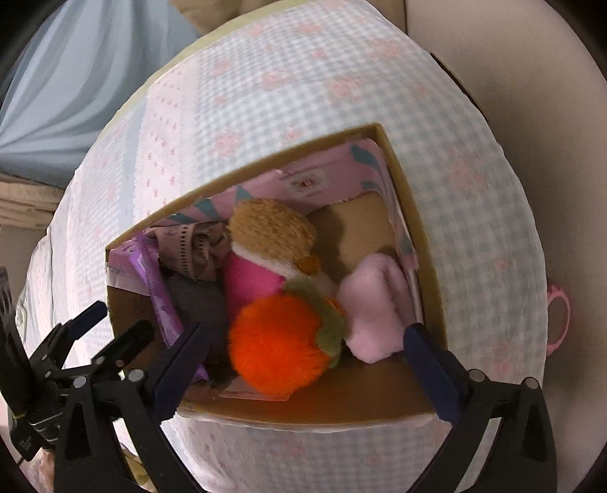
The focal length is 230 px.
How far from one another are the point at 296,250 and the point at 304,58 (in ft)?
1.011

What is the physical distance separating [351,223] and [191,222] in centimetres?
14.9

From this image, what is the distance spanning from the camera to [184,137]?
31.7 cm

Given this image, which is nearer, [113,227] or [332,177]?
[332,177]

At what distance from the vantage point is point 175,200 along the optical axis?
0.169 metres

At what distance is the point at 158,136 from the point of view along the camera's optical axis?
345 millimetres

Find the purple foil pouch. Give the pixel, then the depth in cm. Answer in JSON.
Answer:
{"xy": [161, 292], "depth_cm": 17.2}

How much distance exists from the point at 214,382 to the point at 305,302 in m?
0.128

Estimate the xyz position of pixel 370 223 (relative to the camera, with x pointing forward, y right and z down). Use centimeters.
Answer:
(21.0, 6.0, -3.2)

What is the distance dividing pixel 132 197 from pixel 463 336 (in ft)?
1.828

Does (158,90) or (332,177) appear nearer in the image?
(332,177)

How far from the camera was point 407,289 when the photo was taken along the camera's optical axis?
16.3cm

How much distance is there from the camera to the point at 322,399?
0.456ft

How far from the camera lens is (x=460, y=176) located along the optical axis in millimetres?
189

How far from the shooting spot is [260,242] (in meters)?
0.175

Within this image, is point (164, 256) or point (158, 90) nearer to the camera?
point (164, 256)

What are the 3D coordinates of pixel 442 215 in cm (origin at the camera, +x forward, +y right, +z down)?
(19.5, 13.2, -4.1)

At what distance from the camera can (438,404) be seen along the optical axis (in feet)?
0.231
